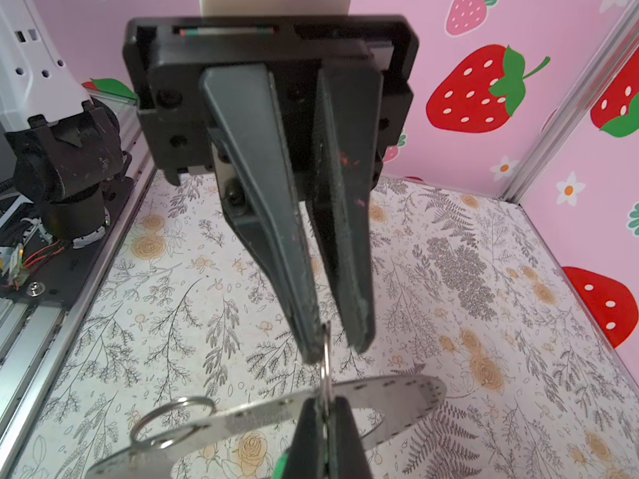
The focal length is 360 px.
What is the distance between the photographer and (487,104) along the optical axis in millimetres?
683

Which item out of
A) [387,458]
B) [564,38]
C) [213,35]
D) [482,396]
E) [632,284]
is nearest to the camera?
[213,35]

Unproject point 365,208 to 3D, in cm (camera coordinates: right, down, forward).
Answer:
(1.3, -0.9, 10.2)

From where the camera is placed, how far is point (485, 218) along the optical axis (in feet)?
2.304

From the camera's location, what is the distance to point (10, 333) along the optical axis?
35.4 cm

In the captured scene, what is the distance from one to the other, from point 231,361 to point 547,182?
2.326 feet

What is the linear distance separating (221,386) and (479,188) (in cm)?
69.3

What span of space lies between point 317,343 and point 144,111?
9.0cm

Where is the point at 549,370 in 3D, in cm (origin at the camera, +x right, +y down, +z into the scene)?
(31.3, 16.5, 49.4)

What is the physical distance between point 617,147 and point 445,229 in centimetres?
32.3

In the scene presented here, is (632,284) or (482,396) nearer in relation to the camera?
(482,396)

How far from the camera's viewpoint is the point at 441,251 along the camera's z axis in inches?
23.68

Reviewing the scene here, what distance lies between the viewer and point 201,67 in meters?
0.106

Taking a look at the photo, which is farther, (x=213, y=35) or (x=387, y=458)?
(x=387, y=458)

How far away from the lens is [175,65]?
0.104m

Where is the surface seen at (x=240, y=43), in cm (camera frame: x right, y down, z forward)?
(-2.5, -5.9, 11.1)

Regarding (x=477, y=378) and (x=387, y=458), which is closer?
(x=387, y=458)

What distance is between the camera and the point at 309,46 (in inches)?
4.50

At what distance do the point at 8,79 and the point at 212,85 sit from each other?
0.314 m

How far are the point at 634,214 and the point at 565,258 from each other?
0.141m

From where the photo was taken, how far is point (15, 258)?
1.245 ft

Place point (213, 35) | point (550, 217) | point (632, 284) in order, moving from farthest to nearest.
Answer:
point (550, 217) → point (632, 284) → point (213, 35)

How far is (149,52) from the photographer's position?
110 millimetres
